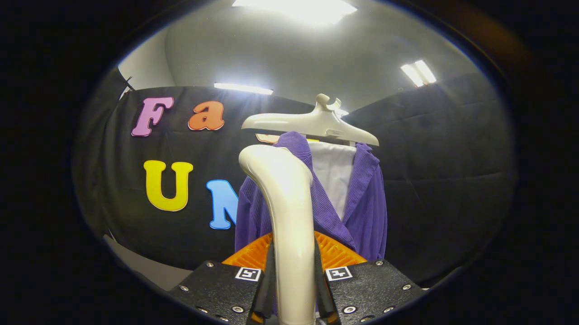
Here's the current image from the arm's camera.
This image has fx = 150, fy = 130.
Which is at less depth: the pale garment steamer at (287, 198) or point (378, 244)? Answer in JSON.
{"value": "pale garment steamer at (287, 198)"}
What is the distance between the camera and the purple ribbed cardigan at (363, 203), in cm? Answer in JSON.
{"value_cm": 29}
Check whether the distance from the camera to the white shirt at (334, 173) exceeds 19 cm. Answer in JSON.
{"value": true}
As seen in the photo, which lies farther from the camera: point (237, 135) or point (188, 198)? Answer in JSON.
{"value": "point (237, 135)"}
